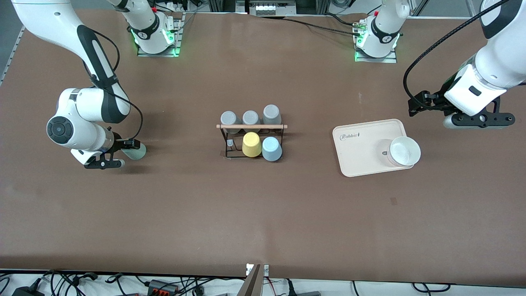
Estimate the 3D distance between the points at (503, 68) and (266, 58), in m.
0.945
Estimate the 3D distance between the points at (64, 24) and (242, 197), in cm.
75.1
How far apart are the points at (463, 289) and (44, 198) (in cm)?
160.2
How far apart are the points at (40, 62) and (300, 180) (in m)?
1.325
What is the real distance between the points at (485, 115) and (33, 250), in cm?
143.5
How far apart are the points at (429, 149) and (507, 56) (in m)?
0.778
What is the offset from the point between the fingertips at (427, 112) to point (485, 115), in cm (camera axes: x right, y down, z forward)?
-0.2, 3.0, -18.2
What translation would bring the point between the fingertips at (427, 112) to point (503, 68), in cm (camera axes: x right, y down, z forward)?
-3.6, -3.7, -25.8
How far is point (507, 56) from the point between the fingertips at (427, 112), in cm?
28.3
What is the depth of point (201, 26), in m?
1.319
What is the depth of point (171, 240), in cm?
100.2
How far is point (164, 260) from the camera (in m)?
0.979
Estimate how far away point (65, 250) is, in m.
0.985
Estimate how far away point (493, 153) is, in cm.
111.3
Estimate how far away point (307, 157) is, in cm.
110.6
